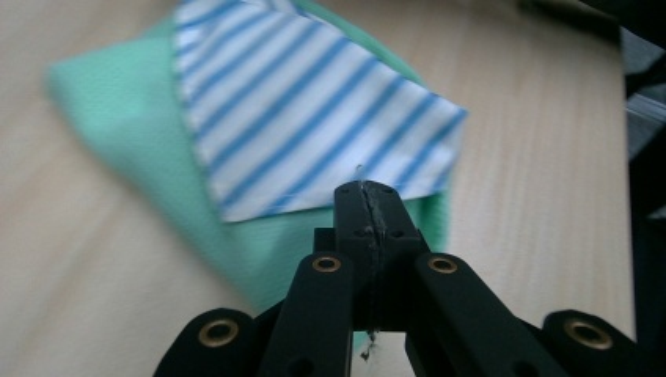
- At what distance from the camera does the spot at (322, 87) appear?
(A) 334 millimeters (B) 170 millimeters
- B
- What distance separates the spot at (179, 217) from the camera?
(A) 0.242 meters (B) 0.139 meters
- B
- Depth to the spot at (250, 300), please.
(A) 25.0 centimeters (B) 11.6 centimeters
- B
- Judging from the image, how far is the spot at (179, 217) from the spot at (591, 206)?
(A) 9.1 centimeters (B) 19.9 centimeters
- B
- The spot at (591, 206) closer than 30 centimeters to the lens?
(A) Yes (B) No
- A
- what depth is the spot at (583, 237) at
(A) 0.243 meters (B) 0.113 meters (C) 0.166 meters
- C
